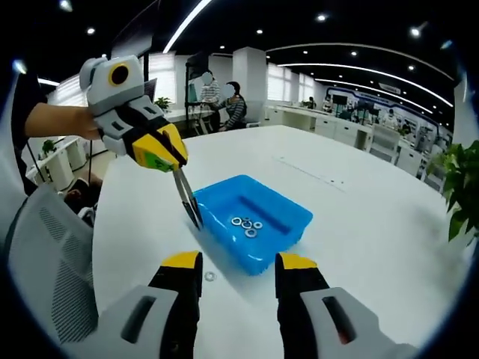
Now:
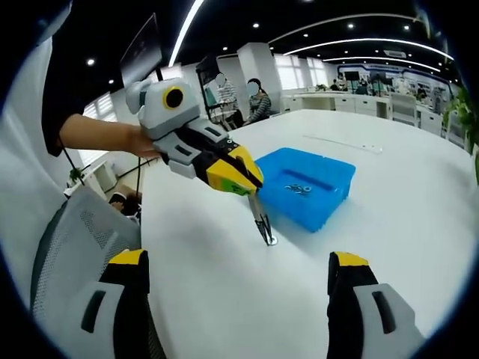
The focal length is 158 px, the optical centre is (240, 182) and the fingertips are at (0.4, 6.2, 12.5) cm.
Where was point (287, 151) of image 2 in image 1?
[246, 179]
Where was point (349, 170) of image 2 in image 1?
[306, 216]
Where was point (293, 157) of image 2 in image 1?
[251, 187]
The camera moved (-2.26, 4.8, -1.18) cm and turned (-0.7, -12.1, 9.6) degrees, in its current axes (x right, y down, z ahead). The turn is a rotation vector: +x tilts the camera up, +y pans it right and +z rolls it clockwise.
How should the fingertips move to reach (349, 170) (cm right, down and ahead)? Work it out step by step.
In image 1: (306, 216)
Lens distortion: too large to triangulate
Depth ≈ 20.6 cm
Right of the camera ≈ 17.3 cm
Down from the camera ≈ -1.9 cm
Offset = (right, down, depth) − fingertips = (17.3, -1.9, 20.6) − (0.4, 6.2, 12.5) = (16.9, -8.1, 8.1) cm
Between the fingers? no
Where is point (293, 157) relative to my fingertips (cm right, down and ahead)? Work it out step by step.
In image 1: (251, 187)
Lens distortion: too large to triangulate
Depth ≈ 31.3 cm
Right of the camera ≈ 11.1 cm
Down from the camera ≈ -5.3 cm
Offset = (right, down, depth) − fingertips = (11.1, -5.3, 31.3) − (0.4, 6.2, 12.5) = (10.7, -11.5, 18.8) cm
Between the fingers? no
